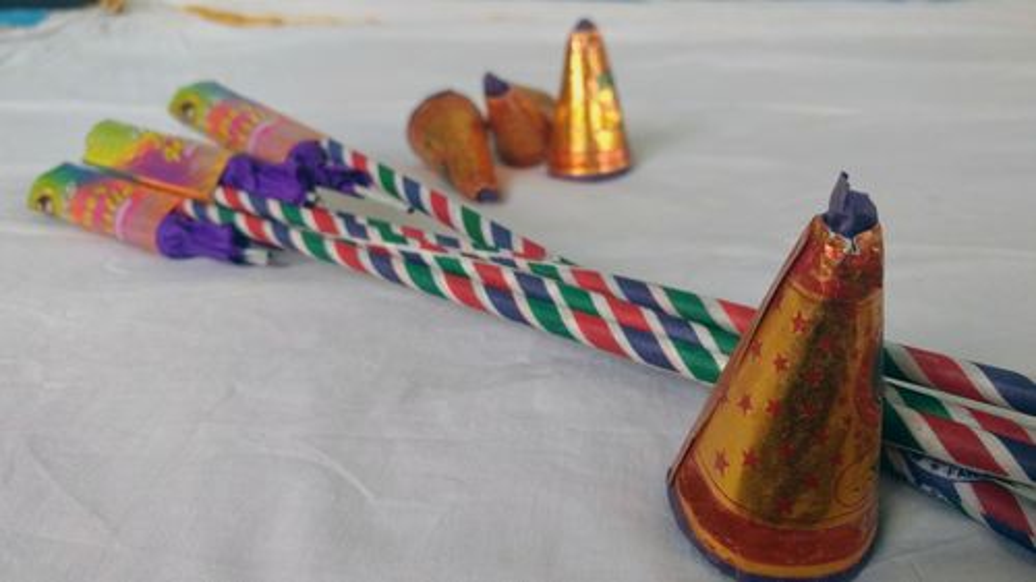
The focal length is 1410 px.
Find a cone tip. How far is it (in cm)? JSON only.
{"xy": [850, 210], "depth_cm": 31.8}
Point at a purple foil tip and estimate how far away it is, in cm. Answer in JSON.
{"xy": [197, 239], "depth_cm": 46.7}
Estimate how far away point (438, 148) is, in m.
0.526
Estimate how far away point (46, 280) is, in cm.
46.2
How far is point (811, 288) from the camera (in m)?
0.324
